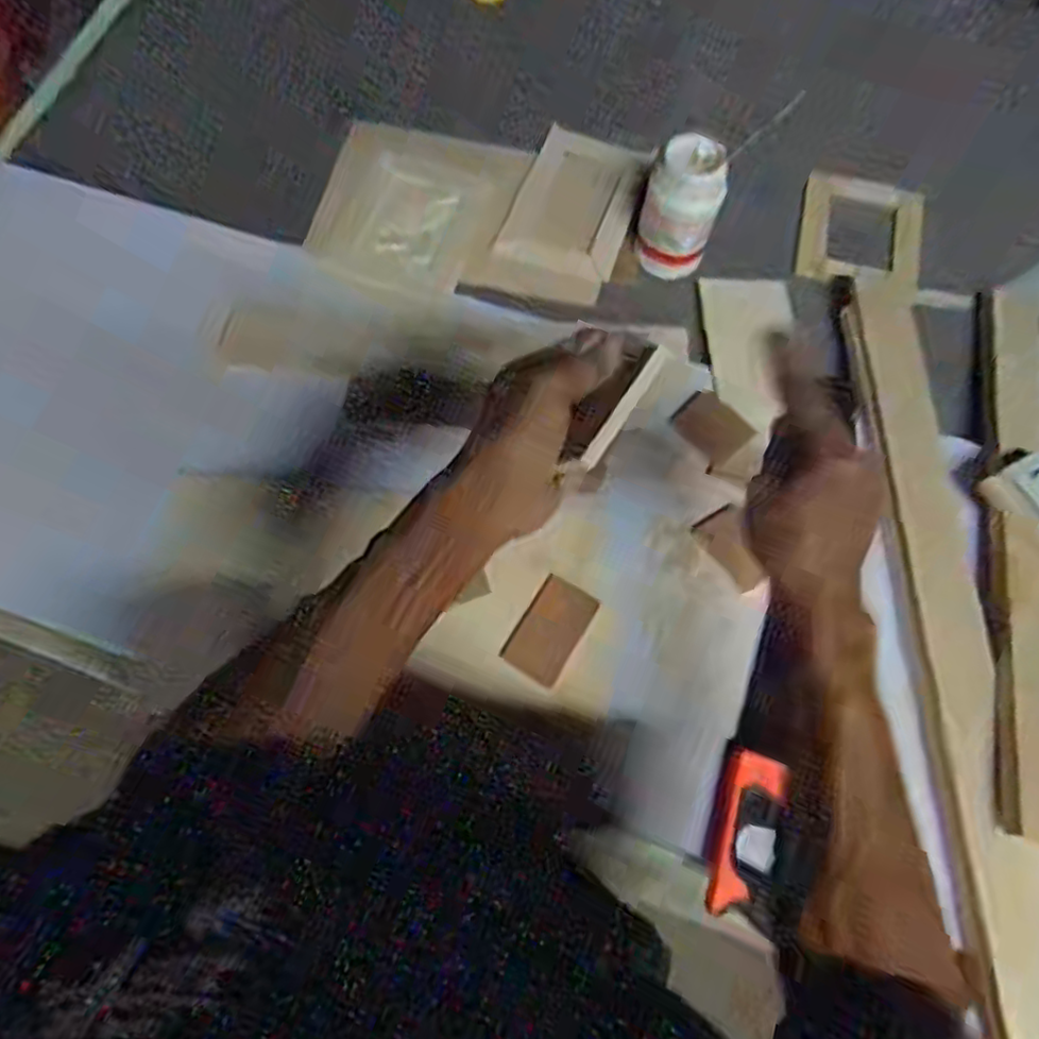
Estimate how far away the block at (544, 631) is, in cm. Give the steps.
Endpoints: (575, 585), (521, 674)
Actual span ~ 9.2 cm
Apparent span = sqrt((575 - 521)**2 + (674 - 585)**2) = 104 px
Focal length ~ 670 px
Distance from the camera = focal length * actual span / apparent span = 670 * 9.2 / 104 = 59.3 cm
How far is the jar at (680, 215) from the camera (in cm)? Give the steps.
Endpoints: (703, 134), (655, 277)
Actual span ~ 16.0 cm
Apparent span = sqrt((703 - 655)**2 + (277 - 134)**2) = 151 px
Distance from the camera = focal length * actual span / apparent span = 670 * 16.0 / 151 = 71.0 cm
